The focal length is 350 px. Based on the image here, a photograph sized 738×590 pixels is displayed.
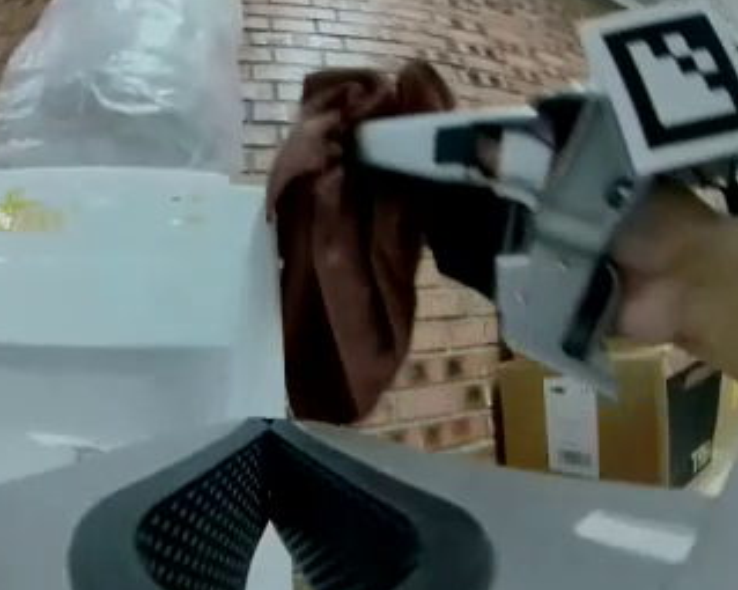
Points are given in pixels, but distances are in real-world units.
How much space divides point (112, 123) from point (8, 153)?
0.324ft

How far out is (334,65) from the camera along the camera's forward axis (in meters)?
0.731

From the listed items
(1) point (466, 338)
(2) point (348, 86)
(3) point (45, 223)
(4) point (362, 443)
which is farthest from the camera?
(1) point (466, 338)

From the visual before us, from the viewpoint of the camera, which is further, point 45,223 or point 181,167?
point 181,167

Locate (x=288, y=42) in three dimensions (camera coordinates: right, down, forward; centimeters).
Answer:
(-16.6, -61.5, 70.3)

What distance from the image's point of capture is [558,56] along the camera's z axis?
1087mm

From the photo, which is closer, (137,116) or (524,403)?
(137,116)

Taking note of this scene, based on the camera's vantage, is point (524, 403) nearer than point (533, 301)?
No

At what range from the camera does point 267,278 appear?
0.183 meters

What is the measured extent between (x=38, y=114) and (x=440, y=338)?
0.688 metres

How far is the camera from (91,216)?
5.66 inches

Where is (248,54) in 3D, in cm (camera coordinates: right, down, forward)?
(-25.2, -56.2, 65.9)

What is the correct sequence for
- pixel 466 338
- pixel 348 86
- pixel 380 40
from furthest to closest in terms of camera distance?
pixel 380 40, pixel 466 338, pixel 348 86

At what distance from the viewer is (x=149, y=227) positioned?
157 mm

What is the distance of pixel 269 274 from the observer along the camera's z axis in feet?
0.603

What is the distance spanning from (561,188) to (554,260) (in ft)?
0.104

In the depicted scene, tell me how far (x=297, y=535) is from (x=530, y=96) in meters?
1.198

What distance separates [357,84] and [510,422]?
657 mm

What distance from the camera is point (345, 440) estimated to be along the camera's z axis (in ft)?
0.338

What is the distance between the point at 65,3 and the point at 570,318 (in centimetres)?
47.3

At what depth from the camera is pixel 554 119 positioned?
0.442 feet

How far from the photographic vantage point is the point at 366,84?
7.48 inches

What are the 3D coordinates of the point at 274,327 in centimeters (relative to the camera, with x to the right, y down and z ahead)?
(-4.9, 1.8, 18.0)
